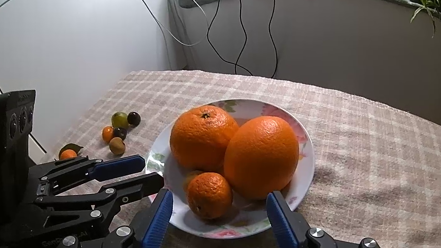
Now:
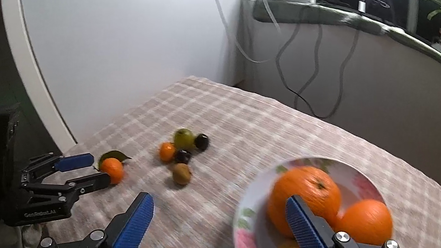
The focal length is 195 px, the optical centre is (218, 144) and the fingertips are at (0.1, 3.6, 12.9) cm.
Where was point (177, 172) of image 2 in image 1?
[112, 145]
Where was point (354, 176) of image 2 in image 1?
[263, 108]
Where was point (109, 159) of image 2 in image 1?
[66, 150]
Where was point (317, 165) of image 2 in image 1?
[221, 106]
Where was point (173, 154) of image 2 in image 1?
[112, 134]
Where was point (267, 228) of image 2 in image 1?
[177, 167]
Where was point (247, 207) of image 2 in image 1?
[157, 153]
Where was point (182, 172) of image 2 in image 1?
[115, 144]
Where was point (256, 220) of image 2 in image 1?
[166, 162]
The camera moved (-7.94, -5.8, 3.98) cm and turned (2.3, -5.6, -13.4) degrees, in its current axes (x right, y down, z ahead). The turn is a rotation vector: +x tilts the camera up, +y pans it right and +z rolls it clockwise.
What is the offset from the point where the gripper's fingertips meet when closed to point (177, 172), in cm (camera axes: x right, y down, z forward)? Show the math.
Same point in image 1: (112, 145)
Lens distortion: too large to triangulate
Estimated depth ≈ 23.9 cm
Right of the camera ≈ -5.1 cm
Down from the camera ≈ 3.6 cm
Offset = (right, down, depth) − fingertips = (-5.1, 3.6, 23.9) − (0.1, 3.6, 12.9) = (-5.2, 0.0, 11.0) cm
Between the fingers? no
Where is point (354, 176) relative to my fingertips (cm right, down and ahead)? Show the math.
Same point in image 1: (263, 108)
Lens distortion: too large to triangulate
Estimated depth ≈ 19.0 cm
Right of the camera ≈ 16.5 cm
Down from the camera ≈ 3.9 cm
Offset = (right, down, depth) − fingertips = (16.5, 3.9, 19.0) − (0.1, 3.6, 12.9) = (16.4, 0.3, 6.1) cm
Between the fingers? no
